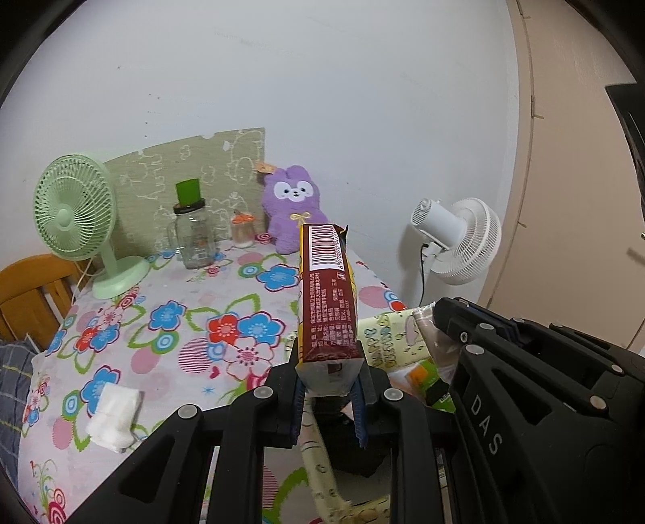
Tell me how far it is between pixel (456, 317) and pixel (253, 354). (in millimeters) Tell me briefly.
=> ~263 millimeters
How much farther into the scene does pixel (377, 210) lie than pixel (380, 150)? (in millimeters) Tell me briefly.
=> That's about 105 millimeters.
please estimate depth for pixel (460, 111)
(in millimeters) Tell me briefly.
=> About 631 millimeters.
Give me the range from the camera to pixel (521, 253). (in millimeters) Tell me briefly.
=> Its depth is about 869 millimeters.
